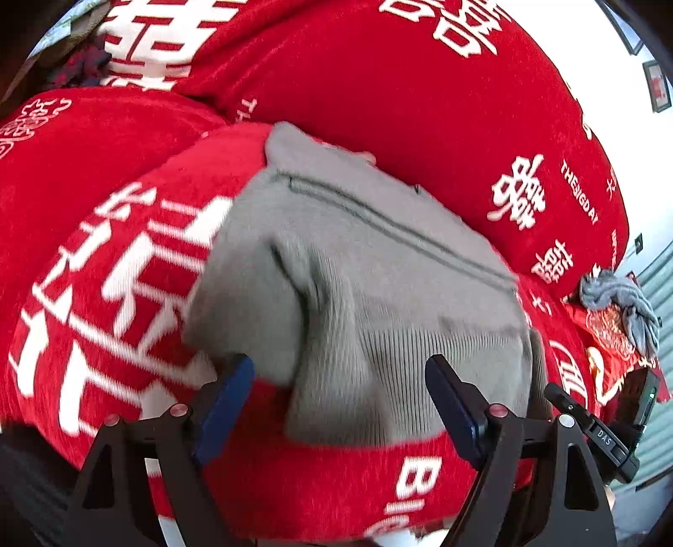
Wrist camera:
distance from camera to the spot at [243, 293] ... 14.2 cm
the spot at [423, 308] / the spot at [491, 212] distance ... 43.3 cm
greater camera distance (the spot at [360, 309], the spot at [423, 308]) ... The spot at [423, 308]
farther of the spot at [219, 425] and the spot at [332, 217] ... The spot at [332, 217]
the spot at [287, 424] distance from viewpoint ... 12.4 cm
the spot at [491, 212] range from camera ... 49.4 cm
